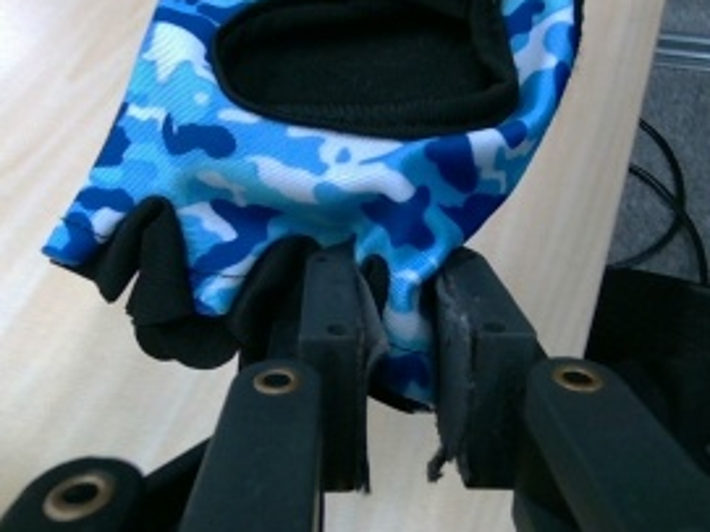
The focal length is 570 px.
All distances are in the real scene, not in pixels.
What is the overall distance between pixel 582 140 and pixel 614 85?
0.102 ft

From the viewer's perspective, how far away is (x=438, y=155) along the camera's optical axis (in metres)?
0.082

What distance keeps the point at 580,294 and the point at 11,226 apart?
0.219m

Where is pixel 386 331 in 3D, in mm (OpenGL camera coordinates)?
(5, -10, -90)

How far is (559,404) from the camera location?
63 millimetres

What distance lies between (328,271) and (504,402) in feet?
0.106

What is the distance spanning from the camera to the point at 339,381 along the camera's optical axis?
2.85 inches

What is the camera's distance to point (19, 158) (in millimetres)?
250

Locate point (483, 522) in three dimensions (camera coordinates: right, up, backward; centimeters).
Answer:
(3.4, -6.8, -15.3)

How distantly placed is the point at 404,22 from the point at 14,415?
179 millimetres

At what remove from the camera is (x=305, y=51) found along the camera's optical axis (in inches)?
3.68

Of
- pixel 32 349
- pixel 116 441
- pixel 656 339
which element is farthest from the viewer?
pixel 656 339

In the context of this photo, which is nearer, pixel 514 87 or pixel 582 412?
pixel 582 412

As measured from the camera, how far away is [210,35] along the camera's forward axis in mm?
89

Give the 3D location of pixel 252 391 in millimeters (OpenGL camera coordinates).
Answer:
(-12, -14, -65)

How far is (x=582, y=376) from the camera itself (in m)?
0.069

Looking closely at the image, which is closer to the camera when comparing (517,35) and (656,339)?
(517,35)

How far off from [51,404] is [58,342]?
0.023 m

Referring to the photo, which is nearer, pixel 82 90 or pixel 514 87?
pixel 514 87

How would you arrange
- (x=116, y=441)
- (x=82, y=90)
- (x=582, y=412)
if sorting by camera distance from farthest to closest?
(x=82, y=90) > (x=116, y=441) > (x=582, y=412)

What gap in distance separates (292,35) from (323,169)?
27mm

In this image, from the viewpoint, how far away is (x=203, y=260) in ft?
0.309

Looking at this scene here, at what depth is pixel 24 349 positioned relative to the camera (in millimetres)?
200
